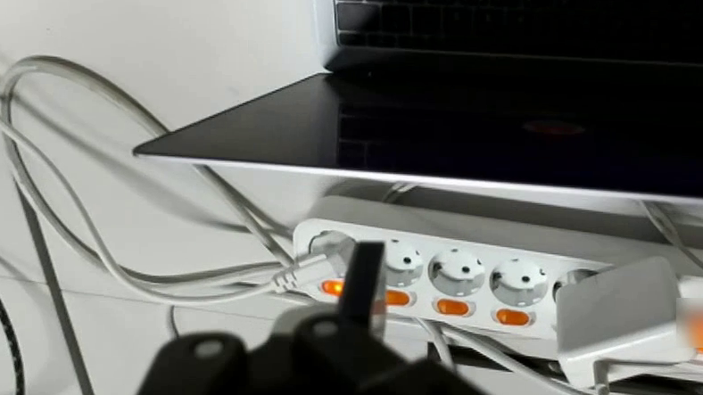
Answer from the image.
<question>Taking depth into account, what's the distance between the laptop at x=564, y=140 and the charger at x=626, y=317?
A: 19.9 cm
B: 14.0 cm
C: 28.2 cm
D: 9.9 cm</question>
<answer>B</answer>
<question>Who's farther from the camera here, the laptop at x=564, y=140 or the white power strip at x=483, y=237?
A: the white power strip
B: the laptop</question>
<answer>A</answer>
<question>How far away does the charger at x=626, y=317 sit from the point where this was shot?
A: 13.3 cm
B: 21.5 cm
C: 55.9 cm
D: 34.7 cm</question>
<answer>D</answer>
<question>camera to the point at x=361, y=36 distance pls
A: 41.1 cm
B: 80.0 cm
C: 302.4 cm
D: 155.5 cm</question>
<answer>A</answer>
